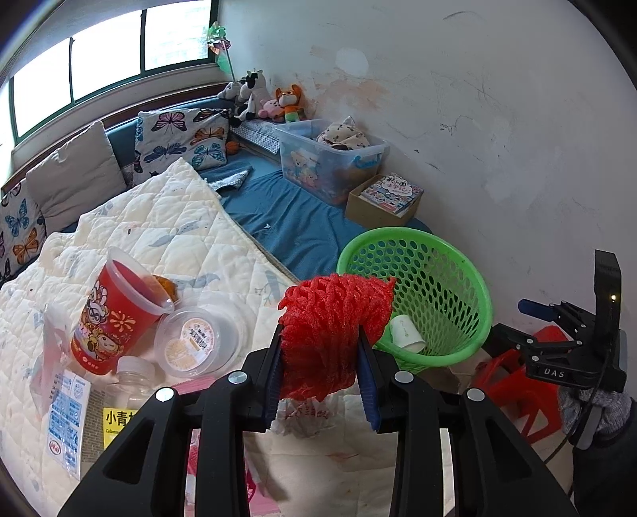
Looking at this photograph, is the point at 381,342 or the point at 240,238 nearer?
the point at 381,342

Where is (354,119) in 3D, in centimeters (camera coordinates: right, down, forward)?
(16.9, -69.2, 95.6)

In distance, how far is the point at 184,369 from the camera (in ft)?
0.56

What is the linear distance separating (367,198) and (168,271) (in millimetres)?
776

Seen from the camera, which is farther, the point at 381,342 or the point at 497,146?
the point at 497,146

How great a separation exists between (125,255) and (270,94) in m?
1.45

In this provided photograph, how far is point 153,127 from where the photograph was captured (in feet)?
3.16

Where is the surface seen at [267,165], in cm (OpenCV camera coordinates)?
(-26.1, -54.9, 118.0)

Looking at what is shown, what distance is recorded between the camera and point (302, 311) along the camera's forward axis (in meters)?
0.12

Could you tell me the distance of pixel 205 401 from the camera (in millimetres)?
60

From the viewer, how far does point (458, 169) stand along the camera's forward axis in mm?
735

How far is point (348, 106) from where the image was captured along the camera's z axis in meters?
0.94

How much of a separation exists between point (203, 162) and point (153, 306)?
4.025ft

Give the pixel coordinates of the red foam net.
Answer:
(335, 329)

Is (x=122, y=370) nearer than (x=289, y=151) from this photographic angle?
Yes

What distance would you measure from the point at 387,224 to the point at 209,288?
2.206ft

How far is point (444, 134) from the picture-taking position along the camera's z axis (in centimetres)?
70.5

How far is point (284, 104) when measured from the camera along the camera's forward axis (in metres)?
1.11

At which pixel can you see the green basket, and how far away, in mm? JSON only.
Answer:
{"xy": [458, 318], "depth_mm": 405}
